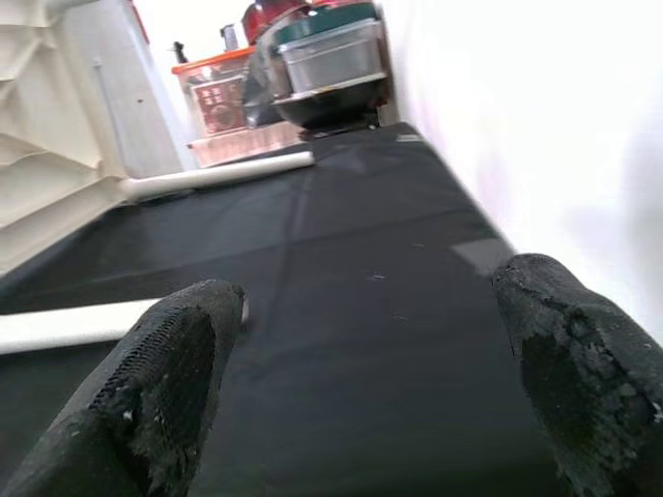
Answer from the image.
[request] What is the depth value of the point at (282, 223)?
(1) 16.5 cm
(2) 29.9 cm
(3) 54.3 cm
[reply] (3) 54.3 cm
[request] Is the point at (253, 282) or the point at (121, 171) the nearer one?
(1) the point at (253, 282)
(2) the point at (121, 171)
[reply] (1) the point at (253, 282)
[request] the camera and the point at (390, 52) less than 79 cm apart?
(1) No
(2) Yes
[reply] (1) No
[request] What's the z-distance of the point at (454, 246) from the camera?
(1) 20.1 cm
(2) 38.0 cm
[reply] (2) 38.0 cm
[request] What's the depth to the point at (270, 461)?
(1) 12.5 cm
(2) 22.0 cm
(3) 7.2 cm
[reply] (2) 22.0 cm
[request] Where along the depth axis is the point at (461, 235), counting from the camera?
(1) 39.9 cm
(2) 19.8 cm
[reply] (1) 39.9 cm
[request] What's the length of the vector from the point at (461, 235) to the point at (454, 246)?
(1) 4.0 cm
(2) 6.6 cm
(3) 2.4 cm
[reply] (3) 2.4 cm
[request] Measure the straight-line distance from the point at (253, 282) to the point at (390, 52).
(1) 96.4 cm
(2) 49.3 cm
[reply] (1) 96.4 cm
